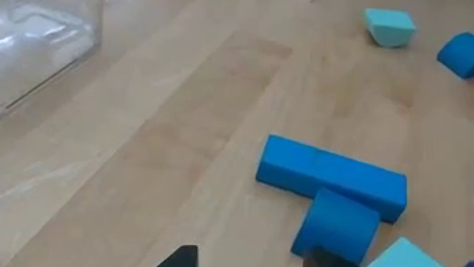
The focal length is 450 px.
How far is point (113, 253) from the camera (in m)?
0.19
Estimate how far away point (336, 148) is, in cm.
26.1
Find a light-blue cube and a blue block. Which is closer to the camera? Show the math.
Light-blue cube: pixel (389, 23), depth ≈ 34.6 cm
Blue block: pixel (302, 169), depth ≈ 22.4 cm
Compare the depths: 22.4 < 34.6
Answer: blue block
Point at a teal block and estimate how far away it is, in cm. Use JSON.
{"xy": [404, 266], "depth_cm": 18.6}
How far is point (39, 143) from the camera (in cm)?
23.3
